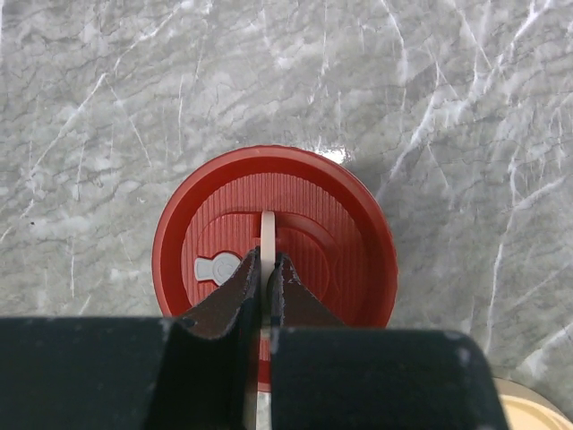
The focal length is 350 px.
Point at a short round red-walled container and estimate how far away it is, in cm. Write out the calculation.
Position in the image: (333, 230)
Edge pixels: (157, 226), (391, 240)
Apparent span = √((391 - 157)² + (240 - 226)²) = 234 px
Real span ≈ 10.3 cm
Depth = focal length × real span / apparent span = 350 × 10.3 / 234 = 15.4 cm
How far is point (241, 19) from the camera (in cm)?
21.3
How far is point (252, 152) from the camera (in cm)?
15.4
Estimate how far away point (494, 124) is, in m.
0.196
